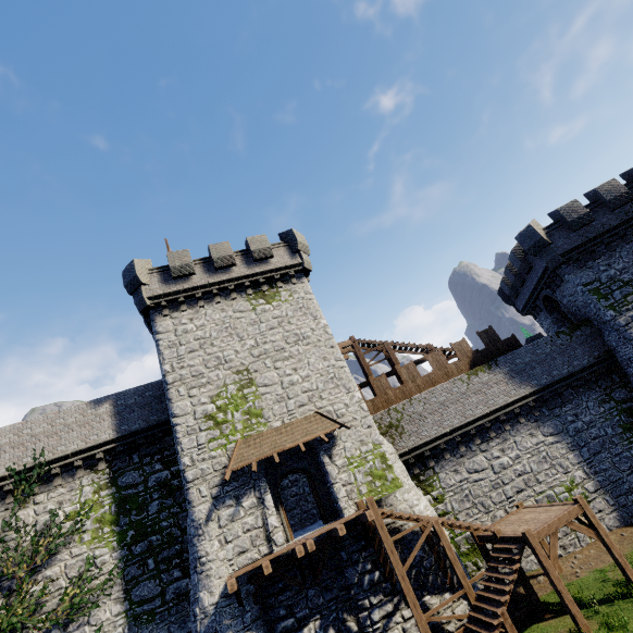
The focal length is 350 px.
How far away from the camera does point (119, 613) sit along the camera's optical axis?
1599 centimetres

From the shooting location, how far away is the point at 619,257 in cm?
2138

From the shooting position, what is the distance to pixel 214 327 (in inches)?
805

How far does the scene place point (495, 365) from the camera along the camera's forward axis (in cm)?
2187

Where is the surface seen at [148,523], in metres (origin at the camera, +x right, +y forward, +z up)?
(-8.40, 17.78, -10.34)

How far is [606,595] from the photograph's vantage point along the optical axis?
13.8 meters

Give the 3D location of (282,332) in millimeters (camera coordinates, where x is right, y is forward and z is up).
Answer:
(-2077, 20947, -949)

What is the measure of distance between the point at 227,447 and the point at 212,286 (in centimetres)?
948

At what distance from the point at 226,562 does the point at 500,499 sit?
14.5 meters

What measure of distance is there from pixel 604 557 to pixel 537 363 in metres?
9.75

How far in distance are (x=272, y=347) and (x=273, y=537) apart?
30.3 ft

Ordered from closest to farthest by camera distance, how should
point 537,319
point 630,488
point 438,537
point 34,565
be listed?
1. point 438,537
2. point 34,565
3. point 630,488
4. point 537,319

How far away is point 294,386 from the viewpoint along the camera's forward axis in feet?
63.4

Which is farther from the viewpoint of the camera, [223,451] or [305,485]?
[305,485]

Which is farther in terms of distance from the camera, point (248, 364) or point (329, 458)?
point (248, 364)

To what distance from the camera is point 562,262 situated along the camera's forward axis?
869 inches

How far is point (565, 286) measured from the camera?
912 inches

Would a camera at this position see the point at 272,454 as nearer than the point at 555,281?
Yes

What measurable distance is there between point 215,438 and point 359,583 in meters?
8.95

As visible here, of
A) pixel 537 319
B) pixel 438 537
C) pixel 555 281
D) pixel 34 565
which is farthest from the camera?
pixel 537 319

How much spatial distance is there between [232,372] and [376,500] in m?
9.84

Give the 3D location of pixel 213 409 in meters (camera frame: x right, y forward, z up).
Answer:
(-5.31, 18.11, -4.78)

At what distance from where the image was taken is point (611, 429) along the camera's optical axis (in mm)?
20191
